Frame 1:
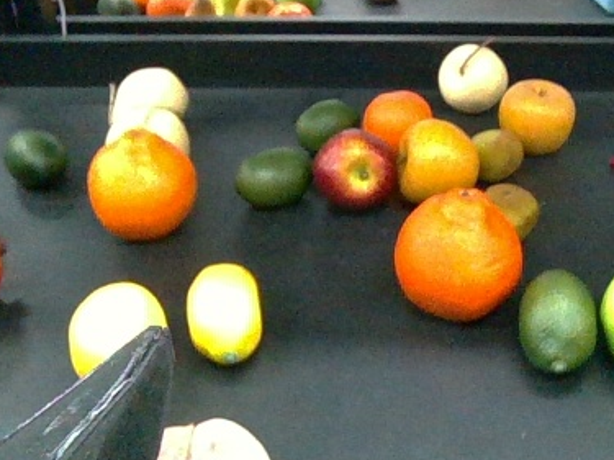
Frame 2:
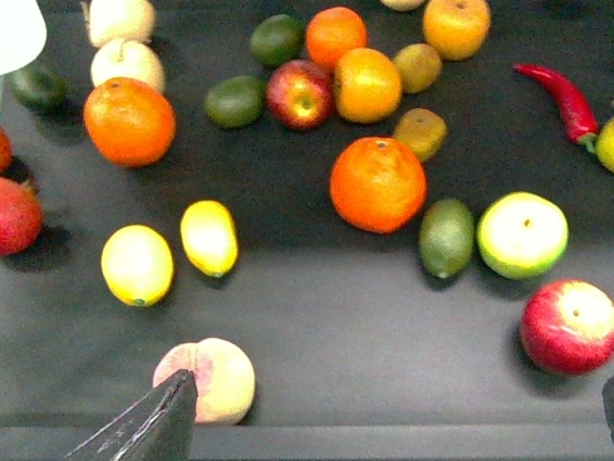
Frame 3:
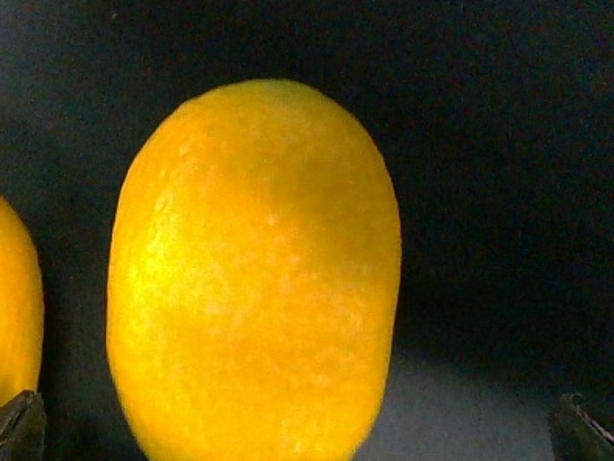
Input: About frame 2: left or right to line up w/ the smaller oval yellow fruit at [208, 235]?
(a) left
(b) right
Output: a
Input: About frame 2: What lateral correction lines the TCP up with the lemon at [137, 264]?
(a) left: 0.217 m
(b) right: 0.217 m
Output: a
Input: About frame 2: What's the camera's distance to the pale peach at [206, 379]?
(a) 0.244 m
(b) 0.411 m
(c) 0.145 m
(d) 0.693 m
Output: b
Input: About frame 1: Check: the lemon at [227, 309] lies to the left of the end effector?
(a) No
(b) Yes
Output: b
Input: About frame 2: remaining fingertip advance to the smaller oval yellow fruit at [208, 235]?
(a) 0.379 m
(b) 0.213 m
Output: a
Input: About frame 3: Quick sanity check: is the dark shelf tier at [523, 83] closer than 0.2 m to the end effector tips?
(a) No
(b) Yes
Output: b
